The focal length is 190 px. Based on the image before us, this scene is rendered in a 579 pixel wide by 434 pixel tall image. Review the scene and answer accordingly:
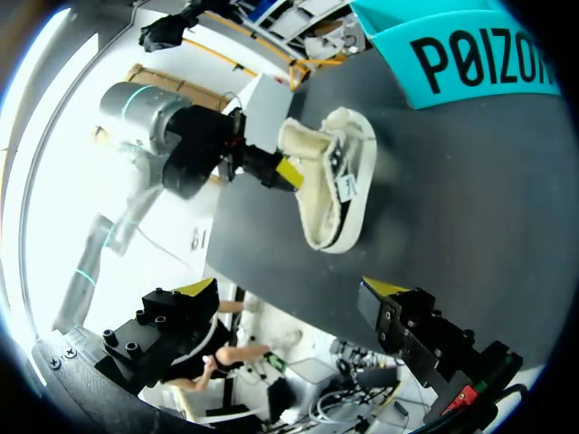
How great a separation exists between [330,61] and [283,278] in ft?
7.57

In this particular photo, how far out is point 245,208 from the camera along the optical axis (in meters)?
0.59

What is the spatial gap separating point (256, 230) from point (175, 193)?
325mm

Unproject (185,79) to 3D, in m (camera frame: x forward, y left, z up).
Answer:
(1.271, 0.974, 1.275)

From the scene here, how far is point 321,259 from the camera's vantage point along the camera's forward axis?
0.32m

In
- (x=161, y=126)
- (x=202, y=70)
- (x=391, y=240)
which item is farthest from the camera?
(x=202, y=70)

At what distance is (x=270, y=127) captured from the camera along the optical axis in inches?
20.94

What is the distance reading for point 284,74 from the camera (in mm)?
1883

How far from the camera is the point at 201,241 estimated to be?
132.1cm

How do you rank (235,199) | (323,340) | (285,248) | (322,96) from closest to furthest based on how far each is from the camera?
(285,248)
(322,96)
(235,199)
(323,340)

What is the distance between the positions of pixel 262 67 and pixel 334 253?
2.38m

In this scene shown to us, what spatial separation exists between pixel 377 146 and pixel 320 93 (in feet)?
0.95

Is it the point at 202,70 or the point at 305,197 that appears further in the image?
the point at 202,70

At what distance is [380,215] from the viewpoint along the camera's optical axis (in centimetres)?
25.9

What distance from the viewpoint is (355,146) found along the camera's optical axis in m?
0.27

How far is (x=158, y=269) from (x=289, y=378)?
4.269ft

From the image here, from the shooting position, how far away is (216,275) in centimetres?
124.2

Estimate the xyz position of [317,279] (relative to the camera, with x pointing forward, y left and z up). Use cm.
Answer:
(31.3, -4.9, -11.1)

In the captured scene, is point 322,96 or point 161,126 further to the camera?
point 322,96

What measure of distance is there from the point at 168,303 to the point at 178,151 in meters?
0.16

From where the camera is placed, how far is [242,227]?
57.3 cm

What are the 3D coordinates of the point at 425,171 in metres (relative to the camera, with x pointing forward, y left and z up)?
(0.216, -0.192, 0.061)

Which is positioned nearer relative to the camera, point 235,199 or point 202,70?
point 235,199
